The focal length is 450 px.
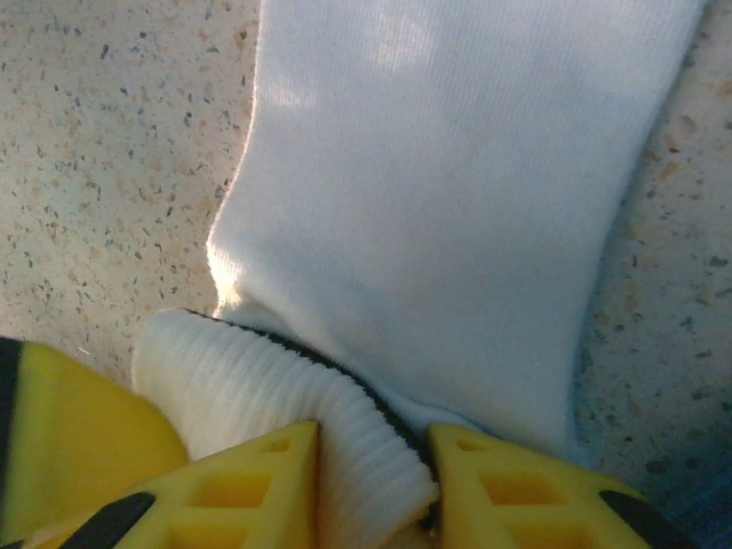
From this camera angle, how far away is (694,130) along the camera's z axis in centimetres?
7.4

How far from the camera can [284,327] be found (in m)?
0.103

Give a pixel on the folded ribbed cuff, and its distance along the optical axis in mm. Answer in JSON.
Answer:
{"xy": [343, 429], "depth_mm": 87}

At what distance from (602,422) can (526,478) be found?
2.7cm

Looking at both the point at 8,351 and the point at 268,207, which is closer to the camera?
the point at 8,351

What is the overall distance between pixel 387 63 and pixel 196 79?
0.052 metres

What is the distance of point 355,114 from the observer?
0.097 metres

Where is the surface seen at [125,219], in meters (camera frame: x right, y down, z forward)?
(-0.071, -0.018, 0.130)

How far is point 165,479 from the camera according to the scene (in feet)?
0.220

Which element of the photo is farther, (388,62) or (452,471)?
(388,62)

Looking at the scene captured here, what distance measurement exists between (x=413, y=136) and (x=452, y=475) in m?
0.065

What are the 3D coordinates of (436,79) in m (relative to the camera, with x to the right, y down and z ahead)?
(0.014, -0.040, 0.090)

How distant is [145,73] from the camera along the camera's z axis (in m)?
0.119

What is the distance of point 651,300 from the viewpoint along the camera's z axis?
0.081m

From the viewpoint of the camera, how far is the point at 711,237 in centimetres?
7.6

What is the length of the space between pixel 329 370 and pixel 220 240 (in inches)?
1.66

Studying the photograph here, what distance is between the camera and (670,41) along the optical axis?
0.243ft
